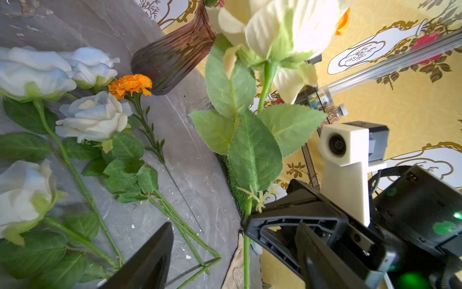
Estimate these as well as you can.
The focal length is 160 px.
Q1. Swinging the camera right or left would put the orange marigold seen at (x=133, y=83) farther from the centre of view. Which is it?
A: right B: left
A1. A

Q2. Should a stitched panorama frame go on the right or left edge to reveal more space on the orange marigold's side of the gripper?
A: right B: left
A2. B

